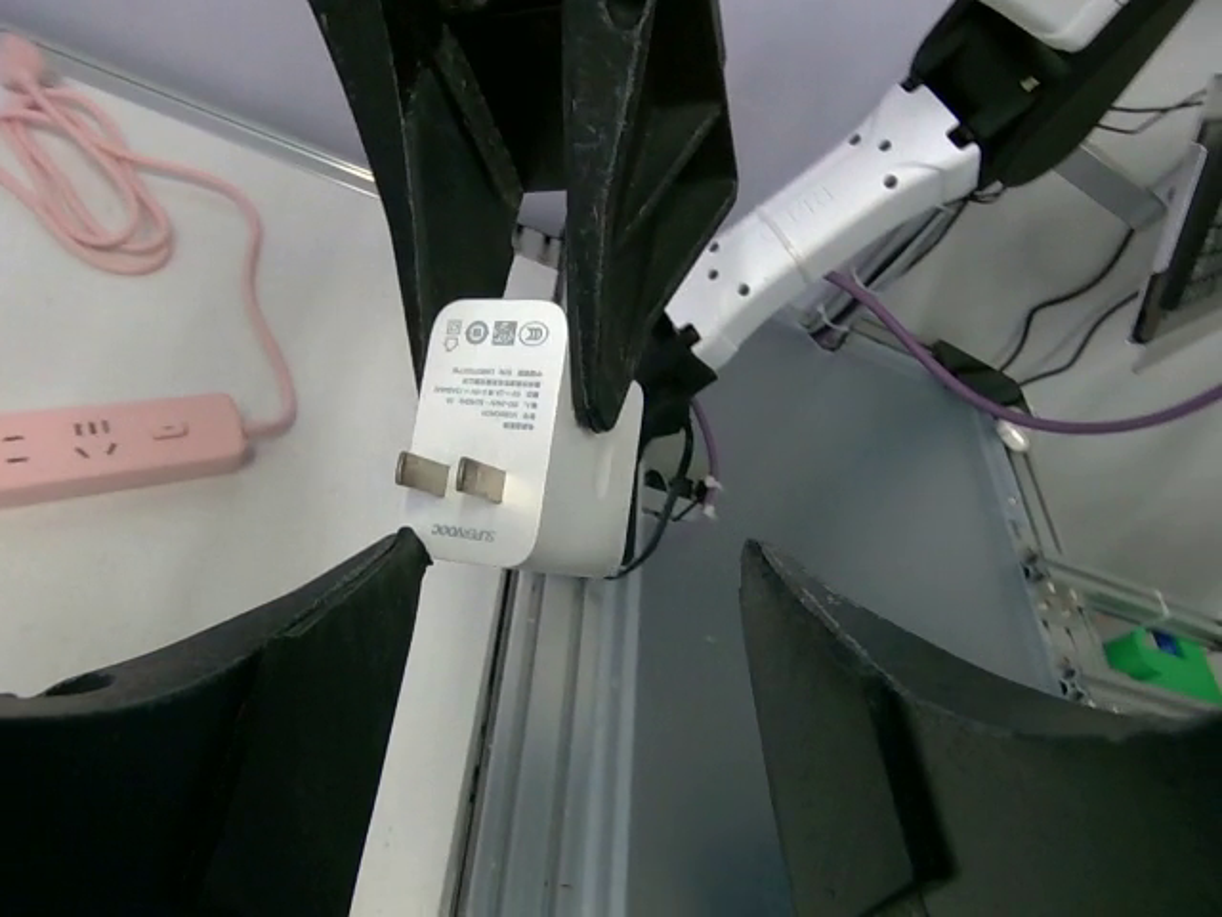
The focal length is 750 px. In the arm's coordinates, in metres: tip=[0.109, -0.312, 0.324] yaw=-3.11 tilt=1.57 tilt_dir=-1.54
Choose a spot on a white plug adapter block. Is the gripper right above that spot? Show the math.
White plug adapter block: pixel (510, 486)
Going straight down, the gripper lands at: (575, 556)
Offset right in the picture ≈ -0.017 m
Offset up in the picture ≈ 0.008 m
Picture right, in the arm's axes = (cos(yaw), sin(yaw)) = (cos(-3.11), sin(-3.11)) = (-1.000, -0.032)
Picture up, in the arm's axes = (-sin(yaw), cos(yaw)) = (0.032, -1.000)
Move = offset right × picture right + offset up × picture up = -0.017 × (-1.000, -0.032) + 0.008 × (0.032, -1.000) = (0.017, -0.007) m
Target = tip + move = (0.109, -0.312) + (0.017, -0.007) = (0.126, -0.319) m
Length of the move = √(0.017² + (-0.007)²) = 0.018 m
Lined up (within 0.02 m)? 0.018 < 0.02, so yes
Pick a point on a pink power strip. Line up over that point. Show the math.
Pink power strip: pixel (62, 453)
Going straight down, the gripper lands at: (575, 556)
Offset right in the picture ≈ -0.201 m
Offset up in the picture ≈ 0.173 m
Picture right, in the arm's axes = (cos(yaw), sin(yaw)) = (cos(-3.11), sin(-3.11)) = (-1.000, -0.032)
Picture up, in the arm's axes = (-sin(yaw), cos(yaw)) = (0.032, -1.000)
Move = offset right × picture right + offset up × picture up = -0.201 × (-1.000, -0.032) + 0.173 × (0.032, -1.000) = (0.207, -0.167) m
Target = tip + move = (0.109, -0.312) + (0.207, -0.167) = (0.316, -0.479) m
Length of the move = √(0.207² + (-0.167)²) = 0.266 m
Lined up to begin with (within 0.02 m)? 0.266 ≥ 0.02, so no
